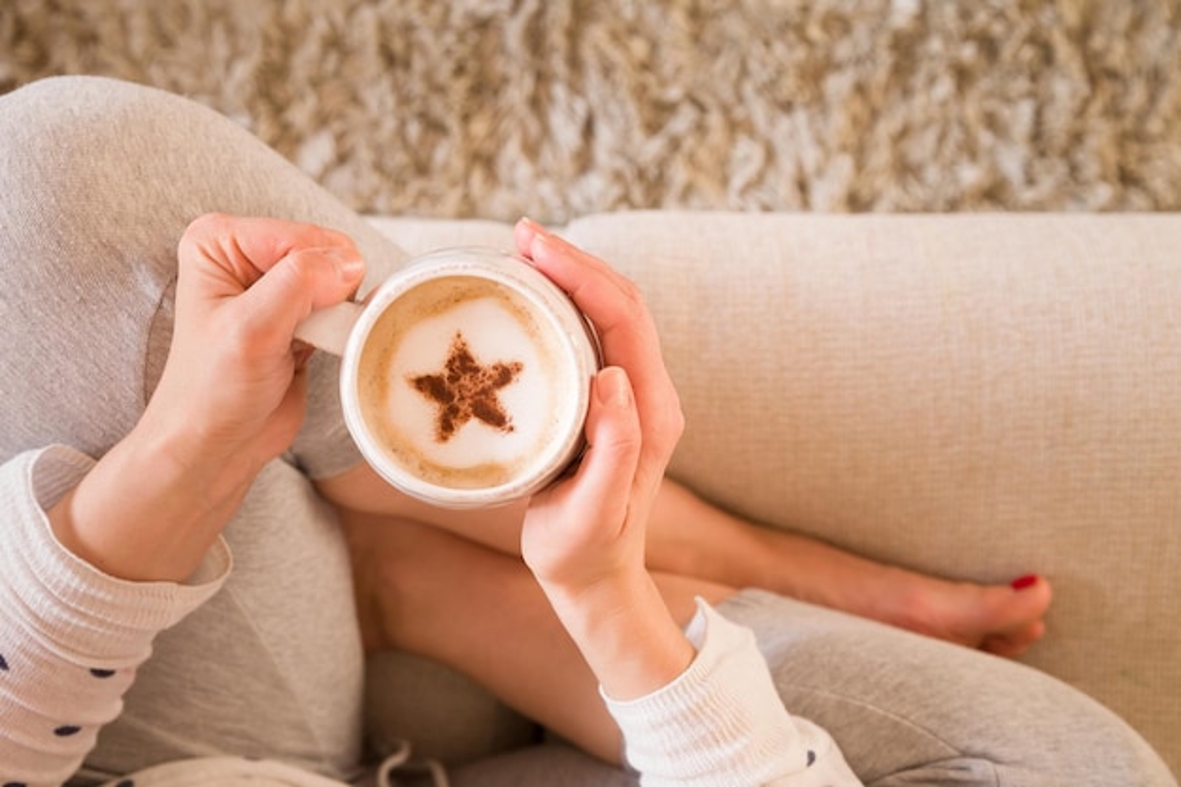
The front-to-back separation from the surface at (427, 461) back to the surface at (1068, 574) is 22.9 centimeters.
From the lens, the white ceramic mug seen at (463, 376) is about 61.9 centimeters away.
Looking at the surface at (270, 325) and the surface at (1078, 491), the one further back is the surface at (1078, 491).
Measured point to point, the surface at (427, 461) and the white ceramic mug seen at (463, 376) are 3.7 centimeters apart.
